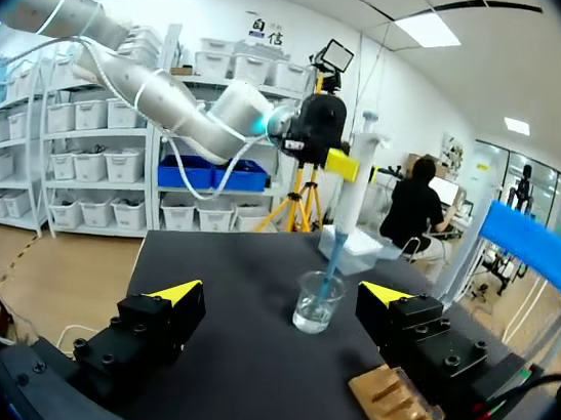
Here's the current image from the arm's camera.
| point column 202, row 43 depth | 1.22 m |
| how much farther point column 402, row 101 is than point column 404, row 190 | 1.11 m |
| point column 295, row 216 distance from viewpoint | 2.28 m |
| point column 122, row 182 z-depth | 1.34 m |
